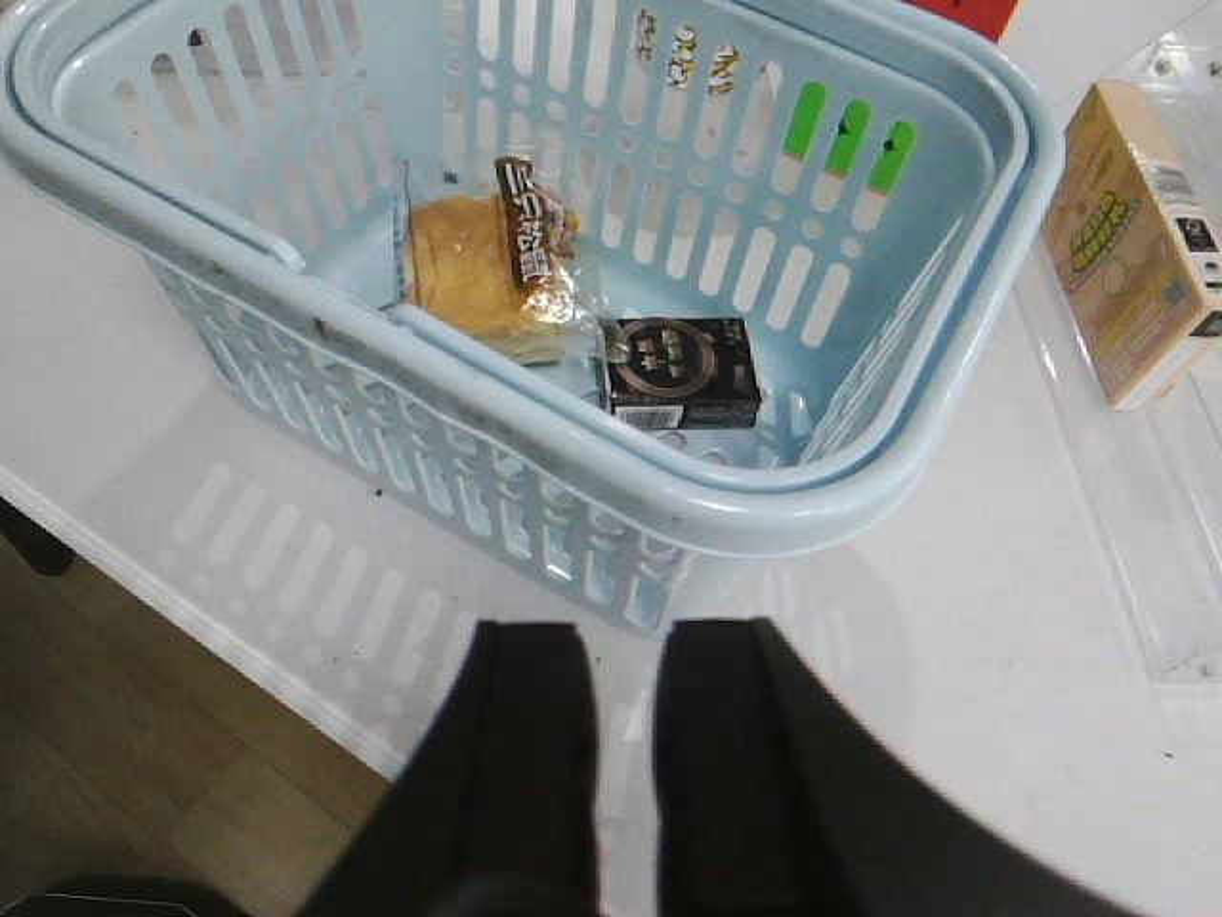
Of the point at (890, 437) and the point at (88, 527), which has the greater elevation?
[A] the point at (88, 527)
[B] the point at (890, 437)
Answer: [B] the point at (890, 437)
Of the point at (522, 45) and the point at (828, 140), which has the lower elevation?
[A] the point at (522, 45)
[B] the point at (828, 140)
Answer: [A] the point at (522, 45)
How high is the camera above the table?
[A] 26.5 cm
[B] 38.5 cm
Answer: [B] 38.5 cm
